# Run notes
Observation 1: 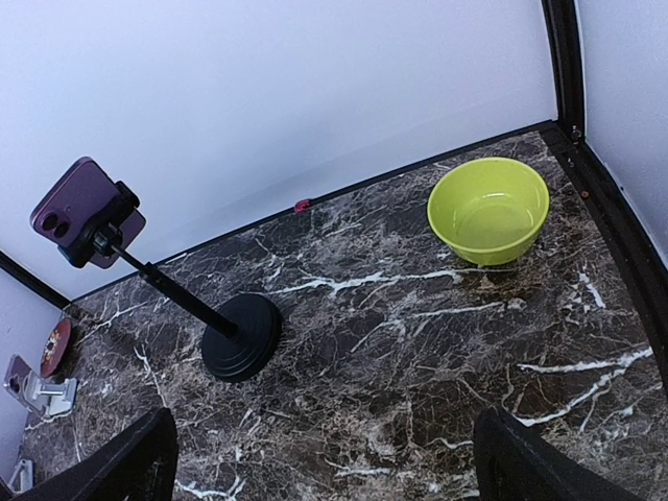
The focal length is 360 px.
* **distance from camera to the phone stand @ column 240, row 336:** 39.2 centimeters.
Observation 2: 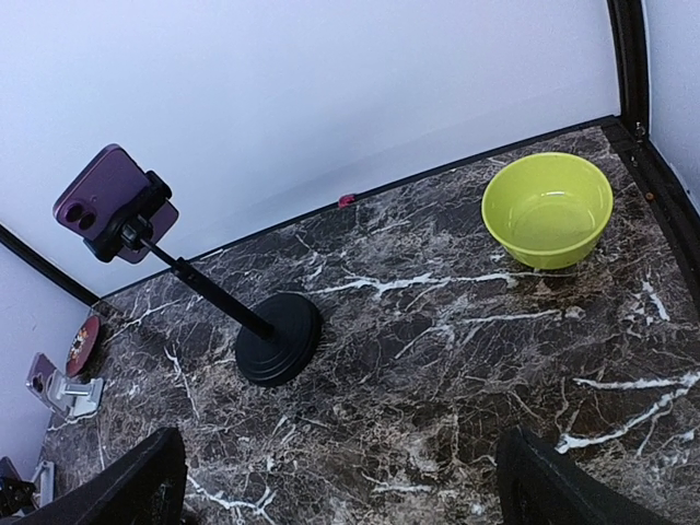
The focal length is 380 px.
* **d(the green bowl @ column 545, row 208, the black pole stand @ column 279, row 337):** 29.5 centimeters.
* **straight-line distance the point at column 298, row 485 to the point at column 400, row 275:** 22.6 centimeters.
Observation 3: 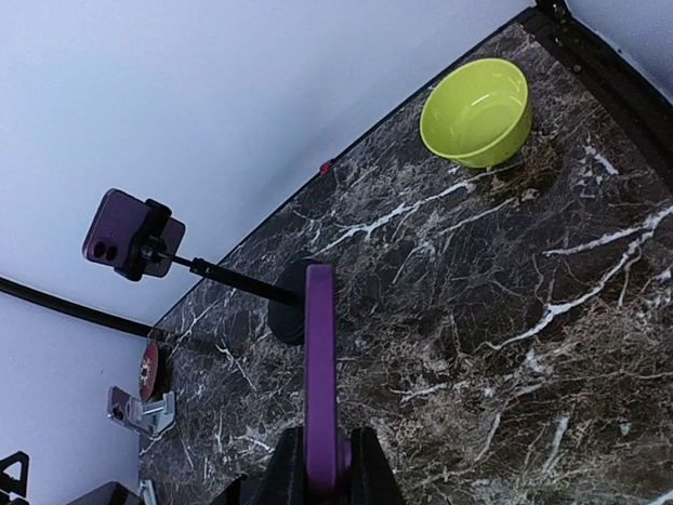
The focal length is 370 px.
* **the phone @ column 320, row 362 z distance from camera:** 8.6 centimeters.
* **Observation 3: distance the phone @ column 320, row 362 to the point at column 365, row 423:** 28.5 centimeters.
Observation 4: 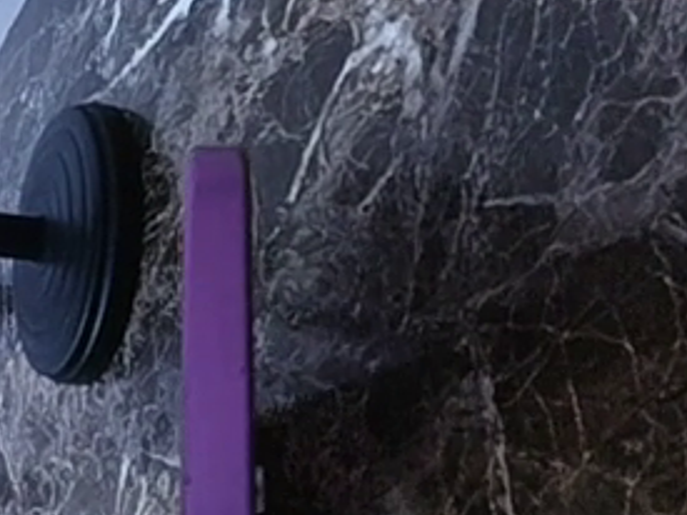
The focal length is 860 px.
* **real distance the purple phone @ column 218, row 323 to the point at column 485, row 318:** 8.2 centimeters.
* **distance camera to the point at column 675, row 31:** 12.9 centimeters.
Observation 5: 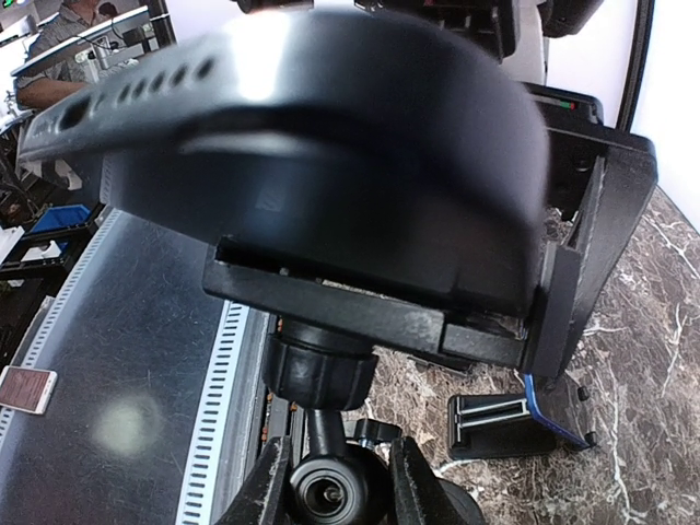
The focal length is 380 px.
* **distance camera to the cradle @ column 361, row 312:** 7.0 centimeters.
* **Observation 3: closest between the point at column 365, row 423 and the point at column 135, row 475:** The point at column 365, row 423.
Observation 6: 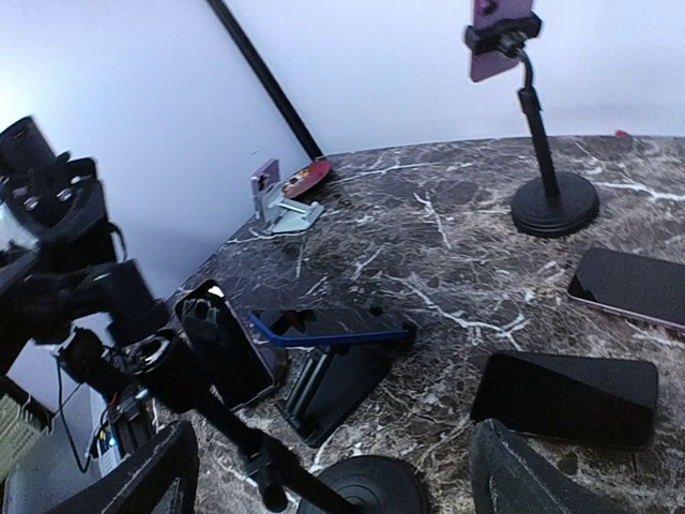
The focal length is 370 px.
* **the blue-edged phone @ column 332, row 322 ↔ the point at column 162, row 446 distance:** 27.9 centimeters.
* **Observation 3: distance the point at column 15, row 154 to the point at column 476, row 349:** 71.9 centimeters.
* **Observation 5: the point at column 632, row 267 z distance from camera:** 45.3 centimeters.
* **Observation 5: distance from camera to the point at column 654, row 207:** 53.9 centimeters.
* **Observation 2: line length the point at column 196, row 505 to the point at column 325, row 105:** 47.7 centimeters.
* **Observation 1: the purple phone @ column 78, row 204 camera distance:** 23.5 centimeters.
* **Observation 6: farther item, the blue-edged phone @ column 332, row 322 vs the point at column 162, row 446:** The blue-edged phone @ column 332, row 322.
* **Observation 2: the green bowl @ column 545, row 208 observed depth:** 30.6 centimeters.
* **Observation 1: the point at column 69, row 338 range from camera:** 64.9 centimeters.
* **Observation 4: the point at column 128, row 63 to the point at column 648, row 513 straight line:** 25.5 centimeters.
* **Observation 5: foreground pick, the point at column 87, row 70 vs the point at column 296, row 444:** The point at column 296, row 444.
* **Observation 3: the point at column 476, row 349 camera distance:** 28.0 centimeters.
